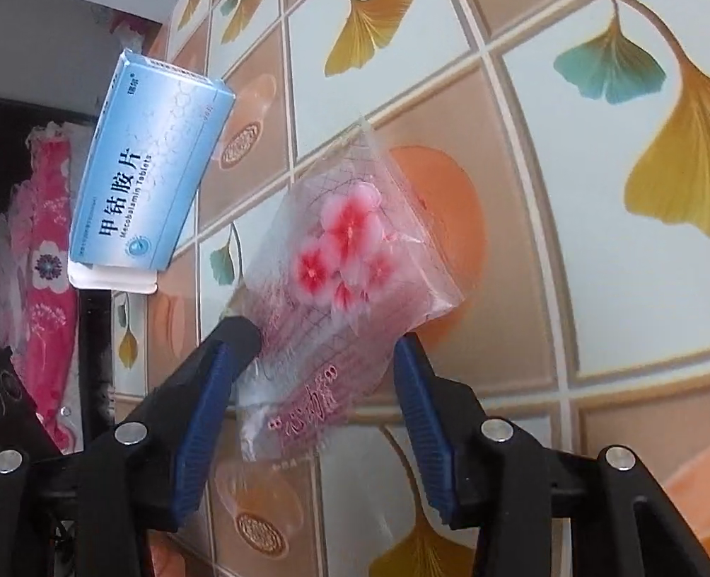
delta depth the spot at 453,61 vs the spot at 524,417?
[a] 2.1 cm
[b] 4.1 cm
[a] 2.1 cm
Quick sanity check: the spot at 590,284 more than 4.7 cm out from the camera?
[a] No
[b] Yes
[b] Yes
Where along the depth axis is the spot at 490,124, counting from the camera?
[a] 1.3 cm
[b] 5.6 cm
[c] 11.6 cm
[d] 2.7 cm
[c] 11.6 cm
Find the distance between the spot at 265,573 and the camera.
[a] 9.9 cm
[b] 18.0 cm
[b] 18.0 cm
Q: distance between the spot at 590,284 and the spot at 453,61?
[a] 8.2 cm
[b] 5.7 cm
[c] 11.9 cm
[a] 8.2 cm
Where along the depth axis is the spot at 609,506, counting from the camera?
[a] 2.9 cm
[b] 6.0 cm
[b] 6.0 cm
